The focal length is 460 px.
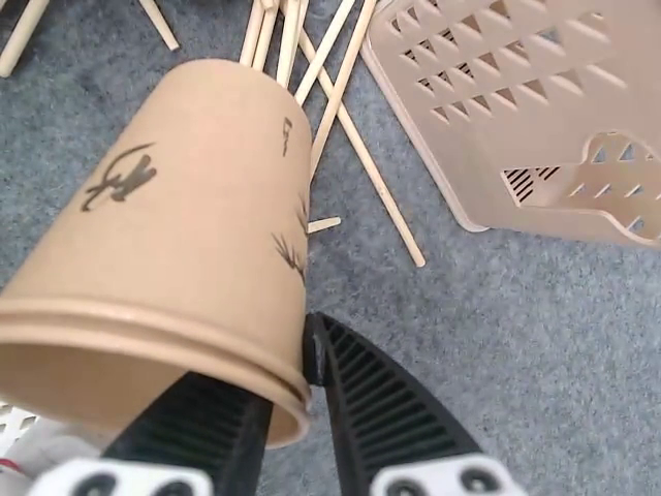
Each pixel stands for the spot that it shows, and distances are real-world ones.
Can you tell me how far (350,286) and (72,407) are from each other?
15.7 cm

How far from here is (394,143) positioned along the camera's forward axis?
0.862 ft

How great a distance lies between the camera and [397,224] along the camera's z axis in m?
0.27

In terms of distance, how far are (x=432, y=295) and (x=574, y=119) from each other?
13.8 cm

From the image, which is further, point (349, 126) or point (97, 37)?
point (349, 126)

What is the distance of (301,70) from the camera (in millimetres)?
237

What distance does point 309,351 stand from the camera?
0.12 meters

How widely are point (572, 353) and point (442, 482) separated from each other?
302 millimetres

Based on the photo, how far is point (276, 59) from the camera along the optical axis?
232 mm

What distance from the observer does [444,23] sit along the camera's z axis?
0.19 meters

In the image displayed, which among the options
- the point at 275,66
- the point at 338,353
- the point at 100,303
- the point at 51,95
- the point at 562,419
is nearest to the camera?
the point at 100,303

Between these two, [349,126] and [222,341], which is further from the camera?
[349,126]

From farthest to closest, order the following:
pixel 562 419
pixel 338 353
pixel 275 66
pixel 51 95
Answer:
pixel 562 419
pixel 275 66
pixel 51 95
pixel 338 353

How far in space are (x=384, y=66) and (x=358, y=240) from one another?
0.09 m

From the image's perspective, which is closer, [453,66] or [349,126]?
[453,66]

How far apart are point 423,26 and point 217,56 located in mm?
97

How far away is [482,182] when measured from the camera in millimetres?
242

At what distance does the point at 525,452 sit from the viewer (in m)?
0.33

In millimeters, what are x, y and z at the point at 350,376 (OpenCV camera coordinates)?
(2, 28, 103)

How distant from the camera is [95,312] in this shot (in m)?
0.08

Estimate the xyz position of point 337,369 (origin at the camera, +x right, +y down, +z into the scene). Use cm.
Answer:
(-0.1, 2.8, 10.6)

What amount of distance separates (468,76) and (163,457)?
0.18 m

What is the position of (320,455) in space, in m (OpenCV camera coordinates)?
(-0.012, 0.117, 0.265)
